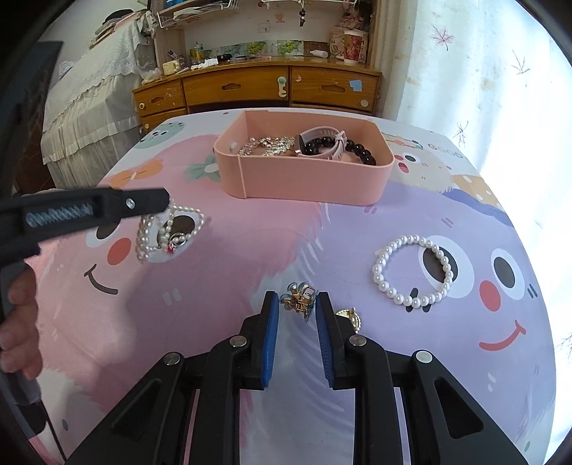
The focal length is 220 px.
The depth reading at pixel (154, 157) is 28.1 cm.
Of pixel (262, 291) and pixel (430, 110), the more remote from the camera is pixel (430, 110).
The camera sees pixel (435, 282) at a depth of 15.6 cm.
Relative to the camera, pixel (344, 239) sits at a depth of 18.2 cm.
